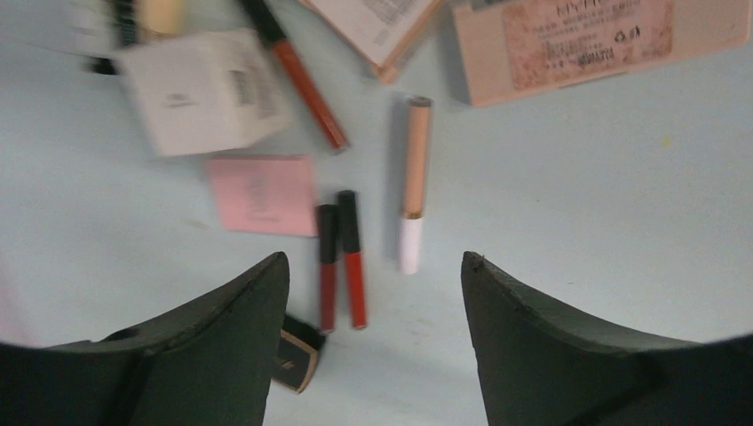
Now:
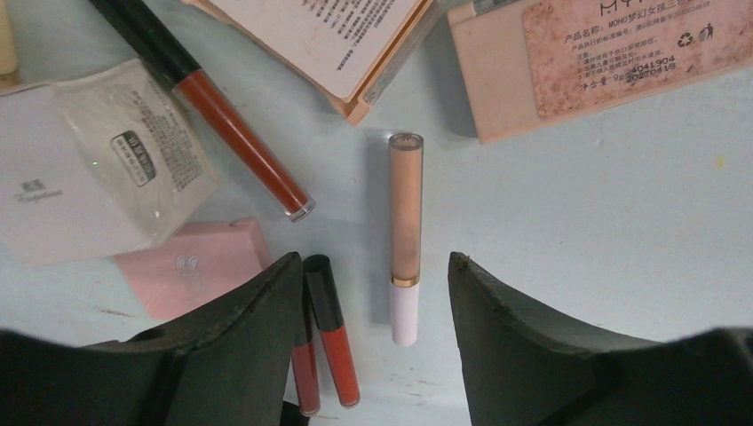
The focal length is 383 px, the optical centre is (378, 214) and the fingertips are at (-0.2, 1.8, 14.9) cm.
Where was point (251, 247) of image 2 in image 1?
[303, 178]
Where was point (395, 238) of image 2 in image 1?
[407, 180]
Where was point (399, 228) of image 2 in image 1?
[410, 172]
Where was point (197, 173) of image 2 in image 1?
[273, 112]
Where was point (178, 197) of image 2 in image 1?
[258, 123]
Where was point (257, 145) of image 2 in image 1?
[318, 96]
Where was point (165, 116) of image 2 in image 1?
[262, 68]
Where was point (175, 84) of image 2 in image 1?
[271, 47]
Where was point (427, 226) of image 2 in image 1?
[433, 175]
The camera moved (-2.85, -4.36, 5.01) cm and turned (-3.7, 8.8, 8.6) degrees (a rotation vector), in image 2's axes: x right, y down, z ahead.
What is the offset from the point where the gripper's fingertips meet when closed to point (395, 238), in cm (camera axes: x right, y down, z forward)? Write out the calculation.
In image 1: (407, 180)
Lens distortion: small
With the camera's turn undone = (407, 180) rotated by (3.7, -8.8, -8.6) degrees = (341, 155)
Shift in y = 155 - 238 = -83 px
Pixels from centre = 155 - 214 = -59 px
Depth = (focal length × move down - pixels from centre × move ahead) / shift = (383 × (-4.36) - (-59) × 5.01) / (-83) = (-1669.88 - (-295.59)) / (-83) = -1374.29 / (-83) = 16.6 cm
Right of the camera = (x - centre x) × depth / focal length = (395 - 378) × 16.6 / 383 = 0.7 cm
Down from the camera = (y - centre y) × depth / focal length = (238 - 214) × 16.6 / 383 = 1.0 cm
From the fingertips = (right, down, depth) - fingertips = (0.7, 1.0, 16.6) - (-0.2, 1.8, 14.9) = (0.9, -0.8, 1.7) cm
If I closed now, would that point be between the fingertips? no
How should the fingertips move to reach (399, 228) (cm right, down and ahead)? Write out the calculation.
In image 1: (410, 172)
Lens distortion: small
With the camera's turn undone = (410, 172) rotated by (3.7, -8.8, -8.6) degrees = (343, 147)
Shift in y = 147 - 228 = -81 px
Pixels from centre = 147 - 214 = -67 px
Depth = (focal length × move down - pixels from centre × move ahead) / shift = (383 × (-4.36) - (-67) × 5.01) / (-81) = (-1669.88 - (-335.67)) / (-81) = -1334.21 / (-81) = 16.5 cm
Right of the camera = (x - centre x) × depth / focal length = (399 - 378) × 16.5 / 383 = 0.9 cm
Down from the camera = (y - centre y) × depth / focal length = (228 - 214) × 16.5 / 383 = 0.6 cm
From the fingertips = (right, down, depth) - fingertips = (0.9, 0.6, 16.5) - (-0.2, 1.8, 14.9) = (1.1, -1.2, 1.6) cm
If I closed now, would that point be between the fingertips? no
